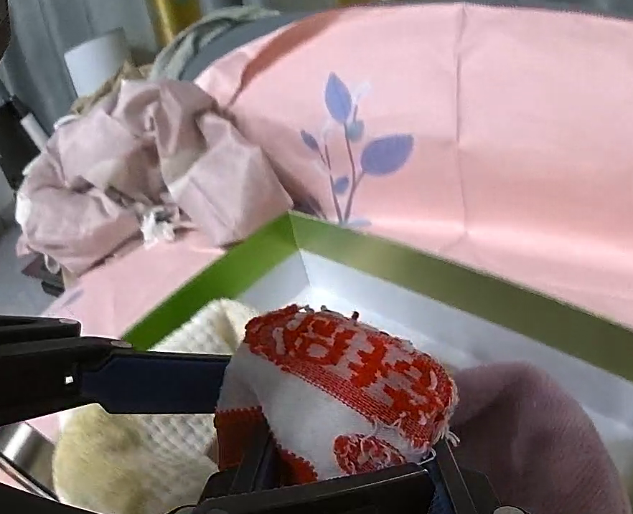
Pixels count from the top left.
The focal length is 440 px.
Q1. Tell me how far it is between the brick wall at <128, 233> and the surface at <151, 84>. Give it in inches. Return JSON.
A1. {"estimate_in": null}

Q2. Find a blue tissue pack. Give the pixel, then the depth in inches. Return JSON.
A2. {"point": null, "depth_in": null}

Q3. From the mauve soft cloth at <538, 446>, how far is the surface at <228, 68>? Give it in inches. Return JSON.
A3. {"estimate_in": 17.9}

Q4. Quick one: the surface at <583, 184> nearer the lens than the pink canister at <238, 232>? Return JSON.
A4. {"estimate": null}

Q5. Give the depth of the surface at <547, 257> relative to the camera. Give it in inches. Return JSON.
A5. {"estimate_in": 14.0}

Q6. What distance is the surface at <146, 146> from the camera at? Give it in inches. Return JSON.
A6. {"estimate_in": 16.8}

